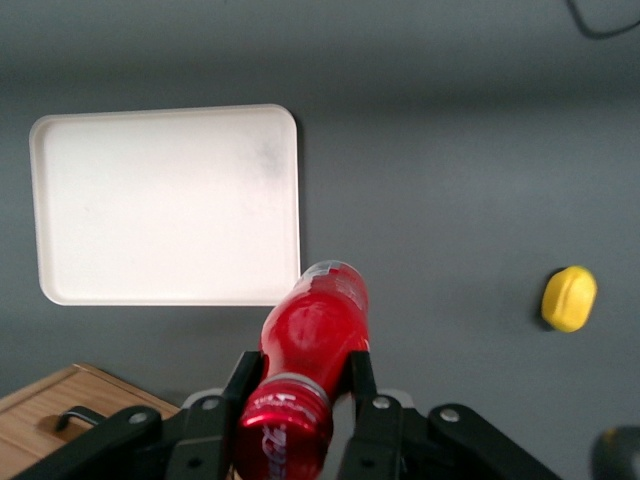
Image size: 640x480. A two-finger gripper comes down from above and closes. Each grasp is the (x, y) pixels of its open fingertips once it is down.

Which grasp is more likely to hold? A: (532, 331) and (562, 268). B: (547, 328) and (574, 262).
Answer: B

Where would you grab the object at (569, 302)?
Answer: [[530, 286], [598, 303]]

